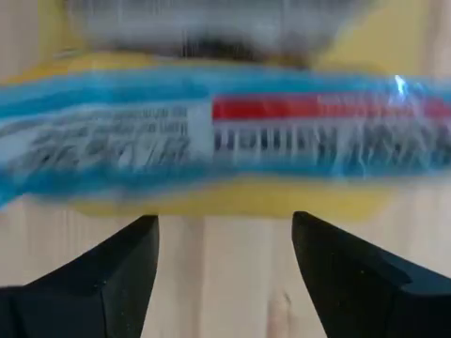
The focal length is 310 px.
Operator: How far must the arm move sideways so the gripper is aligned with the yellow tray at (x=212, y=199)? Give it in centimeters.
Robot: Roughly 0.4 cm left.
Operator: How far past the fingertips, in the pointing direction, is the yellow tray at (x=212, y=199)? Give it in centimeters.
Robot: Roughly 6.0 cm ahead of the tips.
